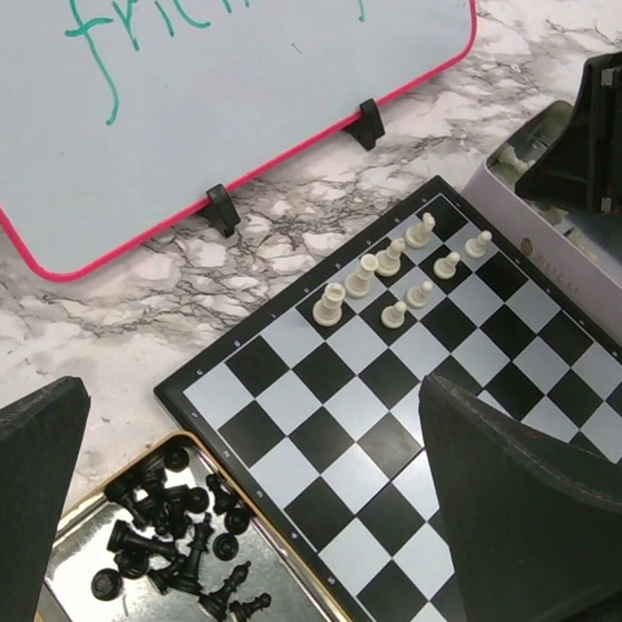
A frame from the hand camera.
I need to move sideways to line up with the board @ (x=294, y=395), and the move is 1.9 cm to the right.
The left-right offset of the metal tray @ (x=279, y=577) with respect to the end effector is 0.8 cm to the right.
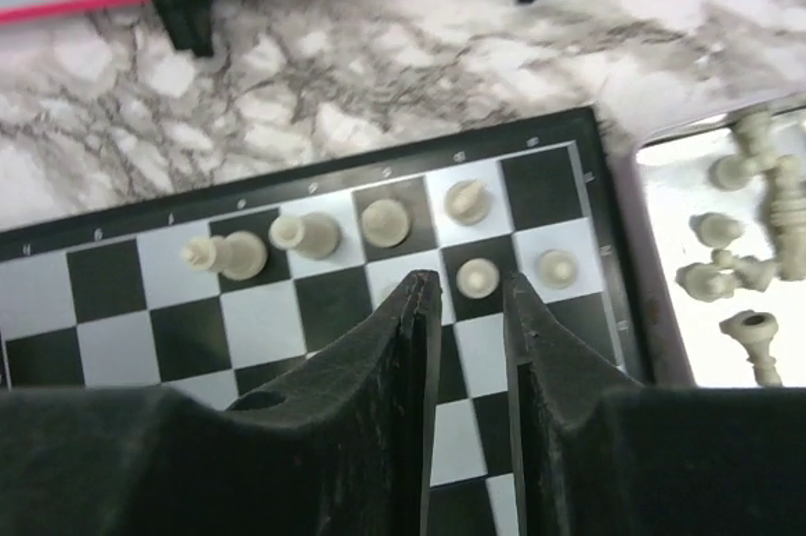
I need to move sideways to line up with the board @ (x=98, y=314), and the move is 16.1 cm to the left.
